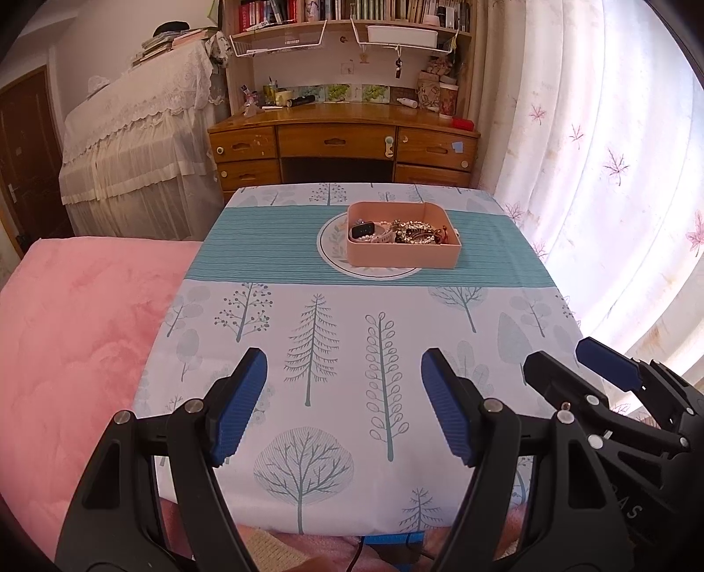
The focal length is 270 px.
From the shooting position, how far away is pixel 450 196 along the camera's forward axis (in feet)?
1.97

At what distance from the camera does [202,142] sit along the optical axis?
1089 mm

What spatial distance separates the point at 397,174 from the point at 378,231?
0.72 metres

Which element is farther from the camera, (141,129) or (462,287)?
(141,129)

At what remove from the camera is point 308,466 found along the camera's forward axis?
221mm

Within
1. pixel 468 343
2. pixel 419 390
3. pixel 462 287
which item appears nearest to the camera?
pixel 419 390

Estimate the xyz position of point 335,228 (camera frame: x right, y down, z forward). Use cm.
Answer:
(-1.8, -8.9, 50.3)

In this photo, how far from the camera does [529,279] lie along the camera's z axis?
40.2cm

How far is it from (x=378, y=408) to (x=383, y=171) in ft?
3.33

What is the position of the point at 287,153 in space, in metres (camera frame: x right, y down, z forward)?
(-0.251, -0.532, 1.069)

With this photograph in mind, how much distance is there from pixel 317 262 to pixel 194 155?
1101 mm

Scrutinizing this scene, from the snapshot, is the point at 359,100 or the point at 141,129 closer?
the point at 141,129

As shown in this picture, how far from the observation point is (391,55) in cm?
110.3

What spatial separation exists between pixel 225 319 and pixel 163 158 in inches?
44.60

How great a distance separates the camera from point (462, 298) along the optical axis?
375mm

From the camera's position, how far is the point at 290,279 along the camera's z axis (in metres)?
0.41

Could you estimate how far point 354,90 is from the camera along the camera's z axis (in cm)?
128.3
